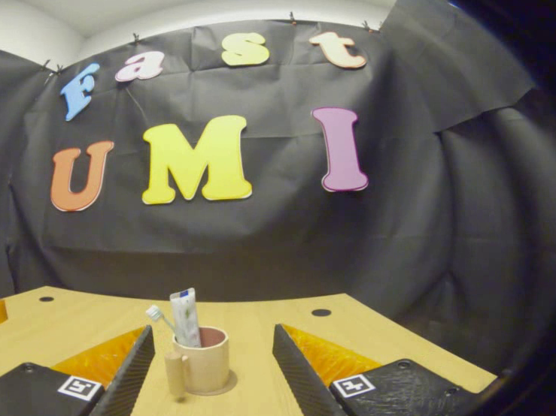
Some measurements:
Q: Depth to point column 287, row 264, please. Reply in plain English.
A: The image puts point column 287, row 264 at a depth of 873 mm.
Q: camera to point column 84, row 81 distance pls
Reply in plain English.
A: Point column 84, row 81 is at a depth of 874 mm.
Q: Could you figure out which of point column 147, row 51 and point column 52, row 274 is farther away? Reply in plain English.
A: Of the two, point column 147, row 51 and point column 52, row 274, the farther is point column 147, row 51.
